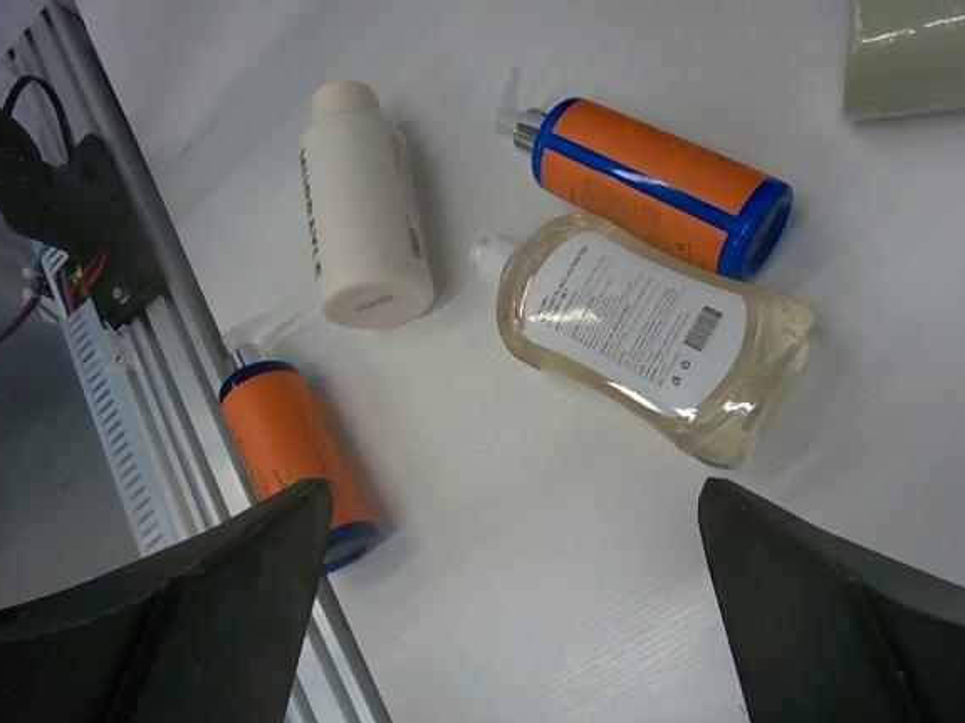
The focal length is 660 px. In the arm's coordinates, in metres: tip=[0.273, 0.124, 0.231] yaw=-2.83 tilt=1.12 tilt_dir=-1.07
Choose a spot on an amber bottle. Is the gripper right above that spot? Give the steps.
Amber bottle: at (657, 336)
Going straight down, the gripper lands at: (669, 527)
Error right in the picture: about 0.006 m
Error up in the picture: about 0.091 m
Picture right, in the arm's axes = (cos(yaw), sin(yaw)) = (cos(-2.83), sin(-2.83)) = (-0.952, -0.307)
Picture up, in the arm's axes = (-sin(yaw), cos(yaw)) = (0.307, -0.952)
Move = error right * picture right + error up * picture up = 0.006 * (-0.952, -0.307) + 0.091 * (0.307, -0.952) = (0.022, -0.088) m
New position = tip + move = (0.273, 0.124) + (0.022, -0.088) = (0.295, 0.036) m
Length of the move = sqrt(0.022^2 + (-0.088)^2) = 0.091 m
Lined up (within 0.02 m)? 0.091 >= 0.02, so no
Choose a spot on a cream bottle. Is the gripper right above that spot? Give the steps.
Cream bottle: at (363, 202)
Going straight down, the gripper lands at: (669, 527)
Error right in the picture: about -0.160 m
Error up in the picture: about 0.191 m
Picture right, in the arm's axes = (cos(yaw), sin(yaw)) = (cos(-2.83), sin(-2.83)) = (-0.952, -0.307)
Picture up, in the arm's axes = (-sin(yaw), cos(yaw)) = (0.307, -0.952)
Move = error right * picture right + error up * picture up = -0.160 * (-0.952, -0.307) + 0.191 * (0.307, -0.952) = (0.211, -0.133) m
New position = tip + move = (0.273, 0.124) + (0.211, -0.133) = (0.484, -0.009) m
Length of the move = sqrt(0.211^2 + (-0.133)^2) = 0.249 m
Lined up (within 0.02 m)? 0.249 >= 0.02, so no
